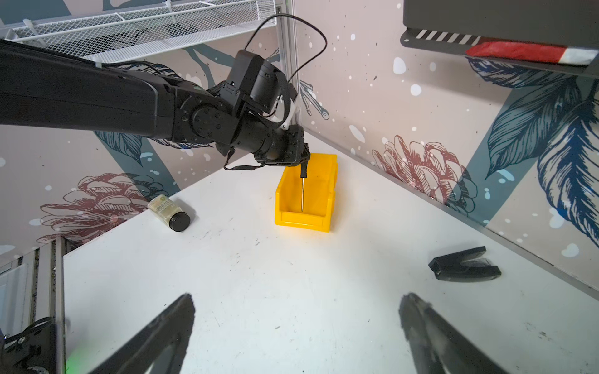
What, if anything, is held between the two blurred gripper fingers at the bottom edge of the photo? Nothing.
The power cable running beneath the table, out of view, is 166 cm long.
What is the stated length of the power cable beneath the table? 166 cm.
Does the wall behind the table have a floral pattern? Yes, it does.
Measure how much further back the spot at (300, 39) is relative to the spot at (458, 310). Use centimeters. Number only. 28.1
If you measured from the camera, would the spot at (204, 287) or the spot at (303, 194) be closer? spot at (204, 287)
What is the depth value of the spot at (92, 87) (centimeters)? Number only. 18.1
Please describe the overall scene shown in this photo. A black robot arm extends from the left over a white table, with its tool end at a yellow open-fronted bin. A small jar-like container with a dark end lies on its side to the left, and a black hand tool resembling a stapler or clamp lies to the right. The walls behind are decorated with large flowers and leaves, and a white wire shelf is visible at the upper left.
